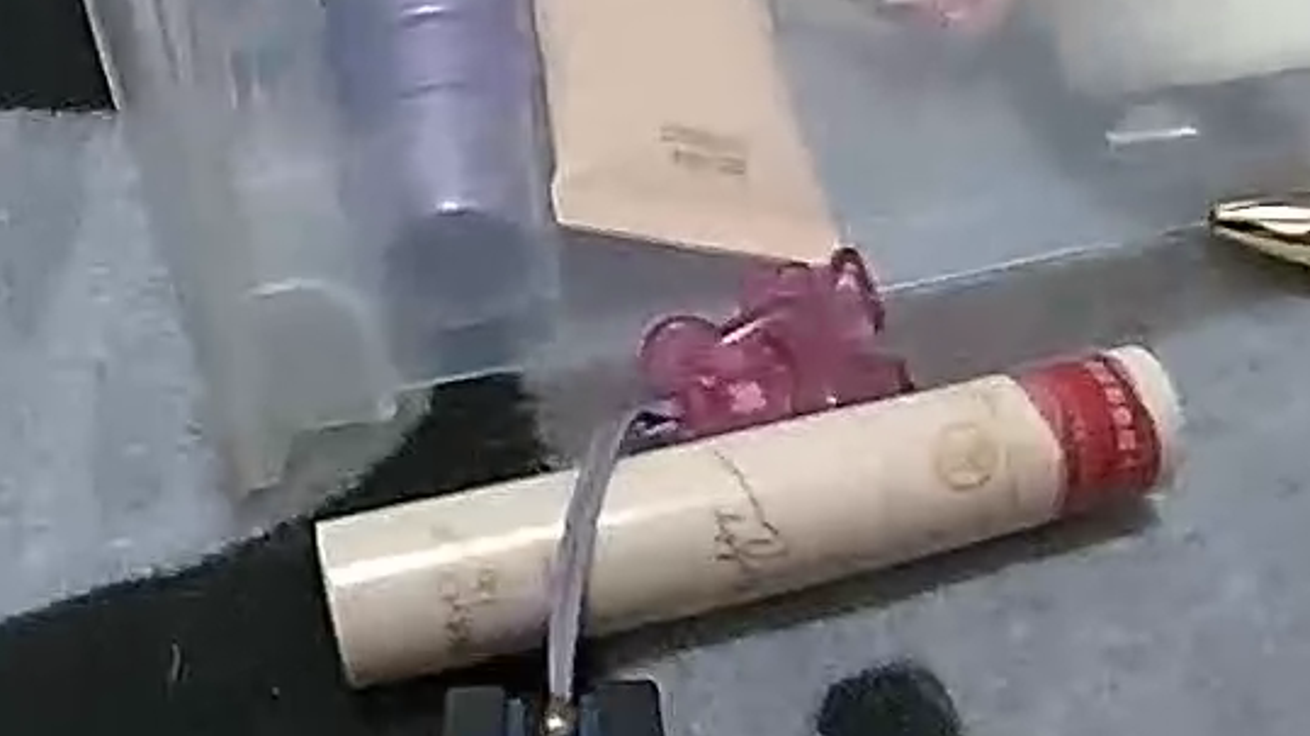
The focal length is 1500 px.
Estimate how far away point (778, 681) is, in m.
0.133
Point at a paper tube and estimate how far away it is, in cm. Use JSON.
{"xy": [757, 508], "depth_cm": 12.9}
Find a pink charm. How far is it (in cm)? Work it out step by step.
Position in the image: (774, 346)
Edges: (637, 377), (886, 320)
Span in the image = √((886 - 637)² + (377 - 320)²) = 255 px
Physical span ≈ 2.6 cm
Depth = focal length × physical span / span in the image = 1500 × 2.6 / 255 = 15.3 cm
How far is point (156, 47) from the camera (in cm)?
10.8
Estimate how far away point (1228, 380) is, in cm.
15.4
